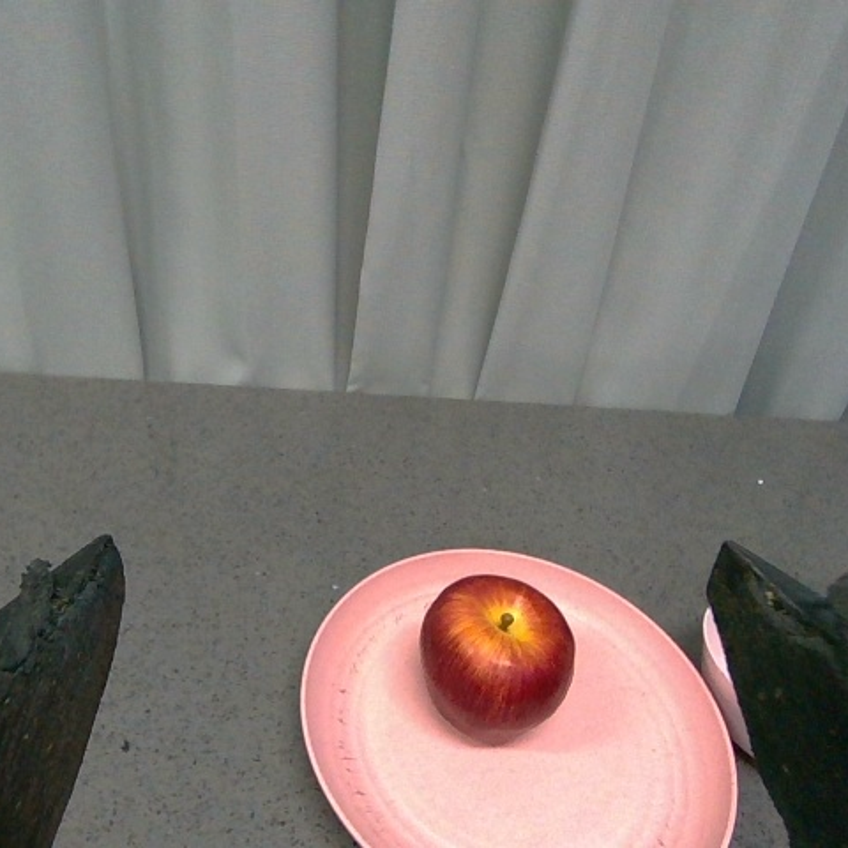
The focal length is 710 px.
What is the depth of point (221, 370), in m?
0.699
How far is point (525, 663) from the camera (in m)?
0.349
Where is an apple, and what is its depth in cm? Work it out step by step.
Pixel: (497, 640)
Edge pixels: (452, 583), (537, 723)
Span in the image = sqrt((537 - 452)^2 + (723 - 583)^2) = 164 px
Physical span: about 8.1 cm
Depth = focal length * physical span / span in the image = 710 * 8.1 / 164 = 35.1 cm
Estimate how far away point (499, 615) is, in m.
0.371
